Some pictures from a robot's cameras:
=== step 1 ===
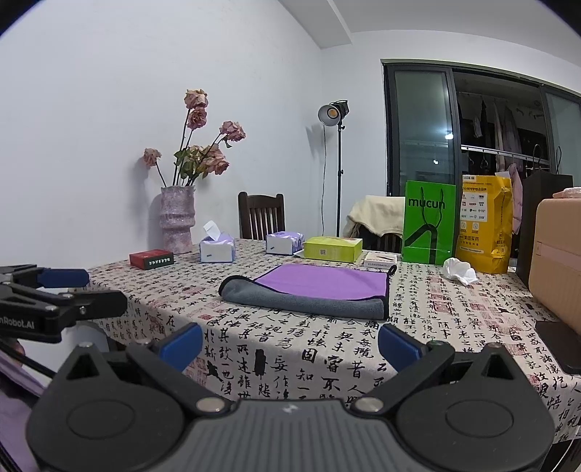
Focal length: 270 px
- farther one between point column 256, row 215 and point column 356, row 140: point column 356, row 140
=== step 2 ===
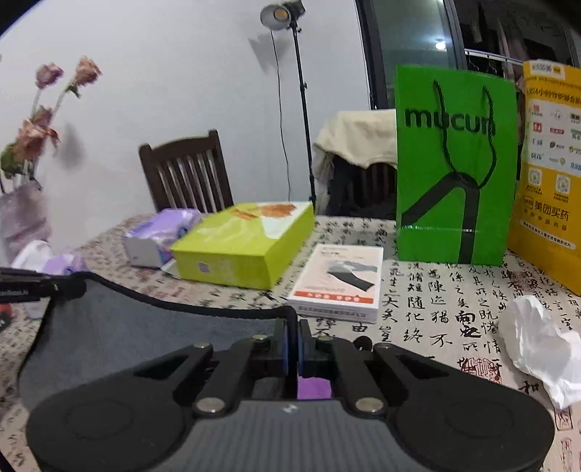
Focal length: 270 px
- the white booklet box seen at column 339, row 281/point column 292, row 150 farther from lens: point column 292, row 150
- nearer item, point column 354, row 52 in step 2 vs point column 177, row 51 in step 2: point column 177, row 51 in step 2
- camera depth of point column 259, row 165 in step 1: 1.47 m
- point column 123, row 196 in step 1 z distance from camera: 0.76 m
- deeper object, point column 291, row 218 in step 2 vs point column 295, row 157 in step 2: point column 295, row 157 in step 2
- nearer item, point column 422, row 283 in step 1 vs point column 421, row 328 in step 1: point column 421, row 328 in step 1
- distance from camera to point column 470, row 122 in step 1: 2.54 m
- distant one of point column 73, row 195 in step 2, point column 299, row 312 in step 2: point column 73, row 195 in step 2
